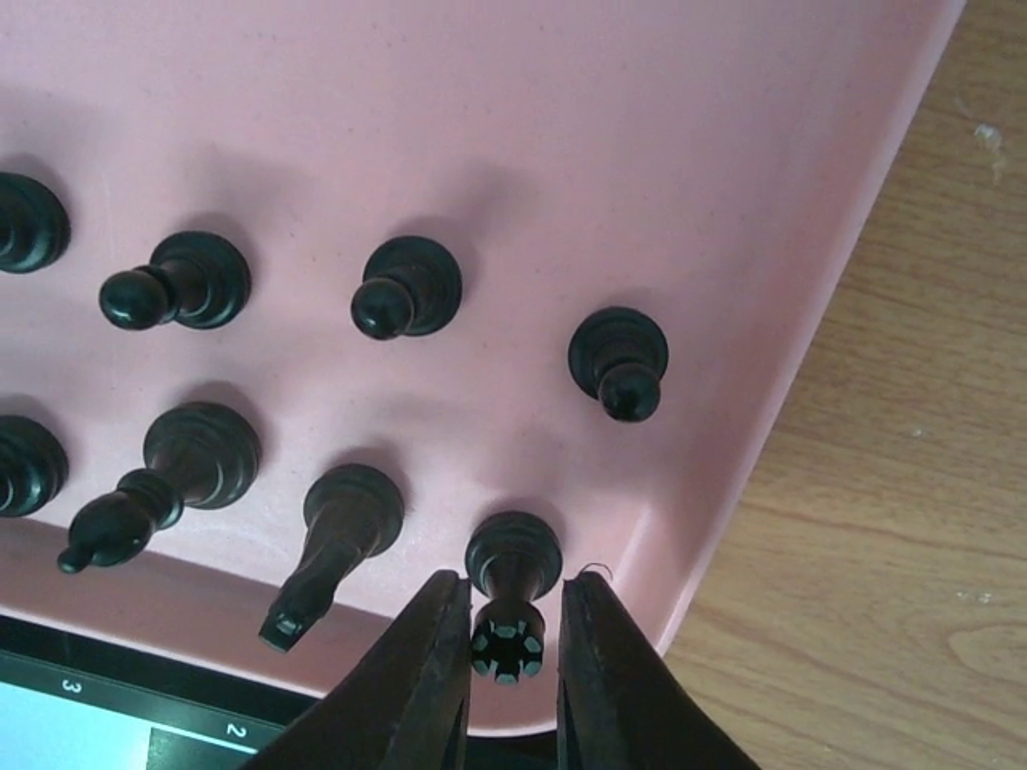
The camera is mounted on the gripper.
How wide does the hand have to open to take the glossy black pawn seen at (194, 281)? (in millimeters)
Width-wise, the glossy black pawn seen at (194, 281) comes in at 22 millimeters.
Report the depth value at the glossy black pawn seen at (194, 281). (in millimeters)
In camera coordinates, the glossy black pawn seen at (194, 281) has a depth of 93 millimeters.
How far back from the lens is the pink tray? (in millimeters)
Seen from the camera, the pink tray lies at a depth of 94 millimeters.
